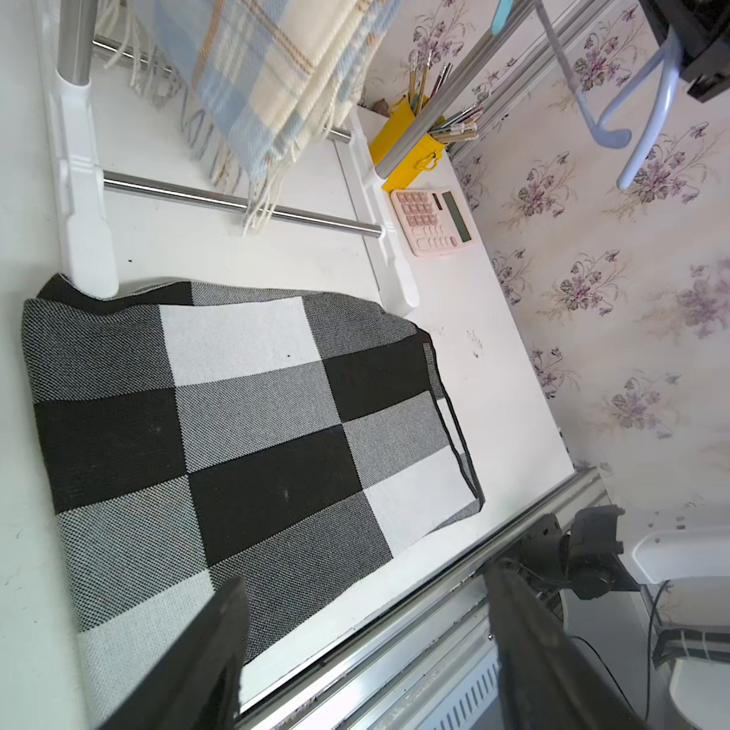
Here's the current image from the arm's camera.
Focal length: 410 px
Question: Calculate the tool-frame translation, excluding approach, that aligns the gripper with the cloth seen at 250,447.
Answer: Left: 11.9 cm; down: 15.8 cm

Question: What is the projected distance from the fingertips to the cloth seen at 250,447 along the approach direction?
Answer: 25.1 cm

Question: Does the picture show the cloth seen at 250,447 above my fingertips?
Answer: Yes

